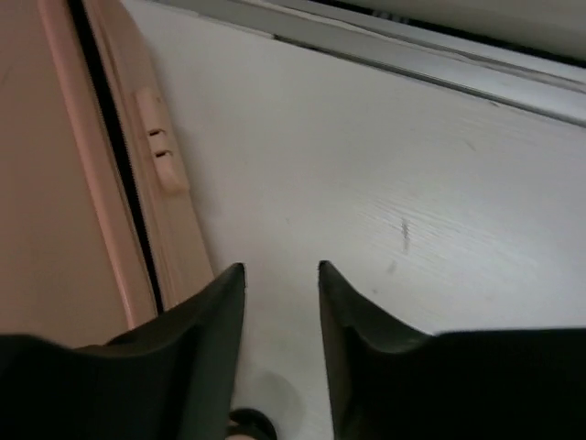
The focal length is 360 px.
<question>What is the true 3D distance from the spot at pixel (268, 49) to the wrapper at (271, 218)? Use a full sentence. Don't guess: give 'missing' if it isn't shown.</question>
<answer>missing</answer>
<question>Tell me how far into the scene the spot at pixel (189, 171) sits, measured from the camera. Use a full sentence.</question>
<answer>Relative to the camera, the spot at pixel (189, 171) sits at a depth of 33.9 cm.</answer>
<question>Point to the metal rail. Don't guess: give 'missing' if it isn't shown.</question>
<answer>(412, 64)</answer>
